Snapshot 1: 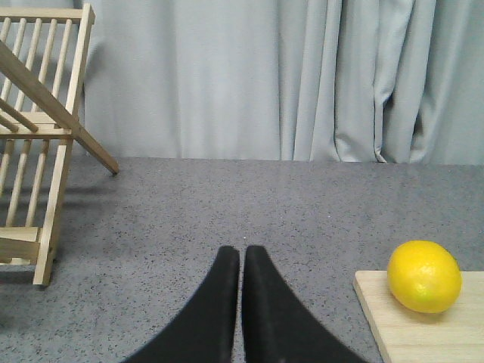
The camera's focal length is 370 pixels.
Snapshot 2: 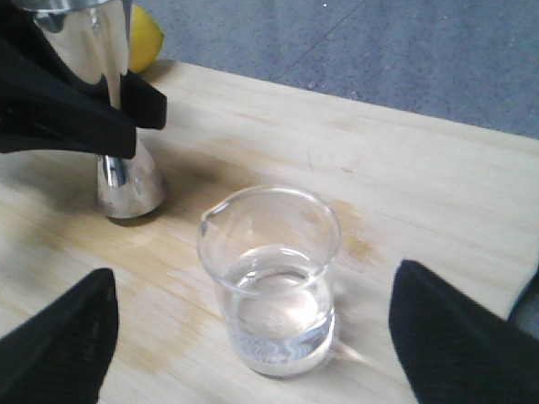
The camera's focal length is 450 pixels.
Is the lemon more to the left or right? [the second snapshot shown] left
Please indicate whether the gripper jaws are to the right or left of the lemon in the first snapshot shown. left
